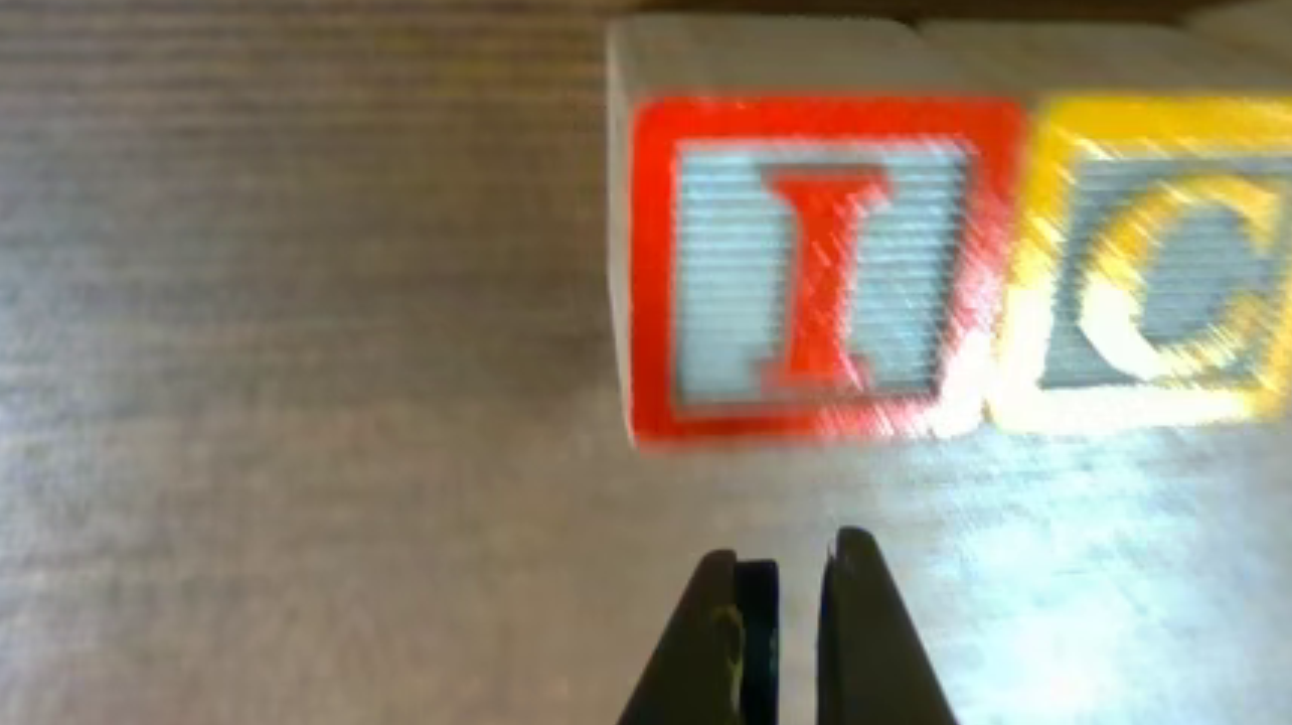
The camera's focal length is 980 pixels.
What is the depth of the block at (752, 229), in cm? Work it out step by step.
True span ≈ 3.0 cm
Endpoints: (614, 229), (1003, 229)
Span in the image = 1003 - 614 = 389 px
Depth = focal length × true span / span in the image = 980 × 3.0 / 389 = 7.6 cm
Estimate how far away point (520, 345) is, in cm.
10.7
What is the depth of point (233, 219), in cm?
9.6
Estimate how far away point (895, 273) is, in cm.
7.7
